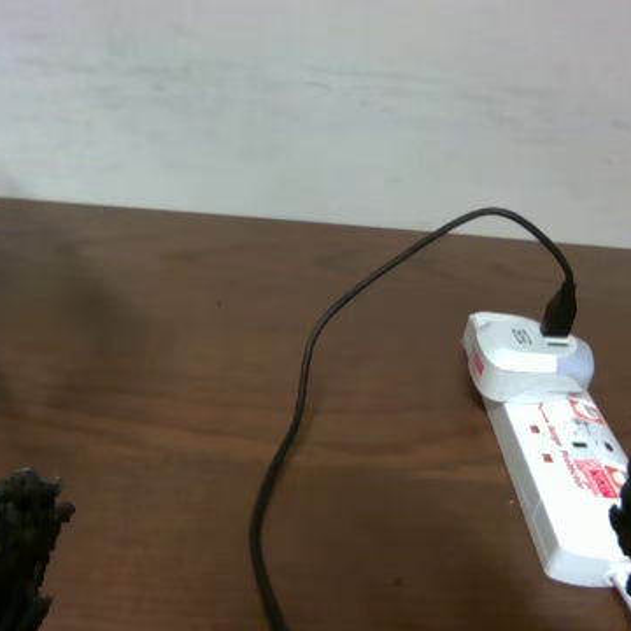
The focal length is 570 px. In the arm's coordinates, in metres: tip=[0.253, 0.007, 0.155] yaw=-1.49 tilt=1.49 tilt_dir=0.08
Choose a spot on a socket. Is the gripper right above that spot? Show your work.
Socket: pixel (565, 465)
Spot straight below the gripper: below the image
Gap right in the image ≈ 0.130 m
Gap up in the image ≈ 0.150 m
Image right, in the arm's axes = (cos(yaw), sin(yaw)) = (cos(-1.49), sin(-1.49)) = (0.081, -0.997)
Image up, in the arm's axes = (-sin(yaw), cos(yaw)) = (0.997, 0.081)
Move = gap right · image right + gap up · image up = 0.130 · (0.081, -0.997) + 0.150 · (0.997, 0.081) = (0.160, -0.117) m
New position = tip + move = (0.253, 0.007) + (0.160, -0.117) = (0.413, -0.110) m
Distance to move = √(0.160² + (-0.117)²) = 0.198 m
Lined up (within 0.02 m)? 0.198 ≥ 0.02, so no
